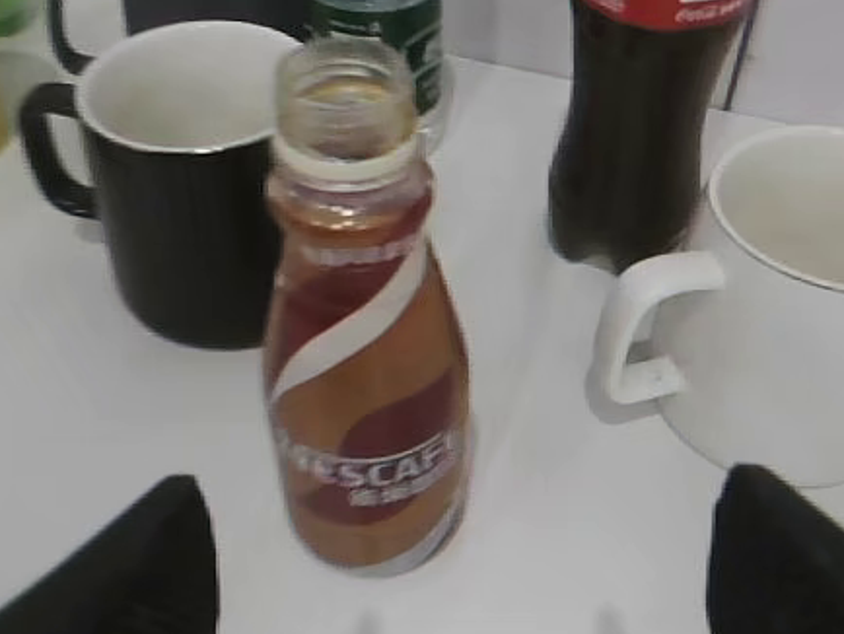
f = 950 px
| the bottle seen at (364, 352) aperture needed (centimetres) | 4.4 |
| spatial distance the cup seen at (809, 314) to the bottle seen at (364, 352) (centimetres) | 12.8 |
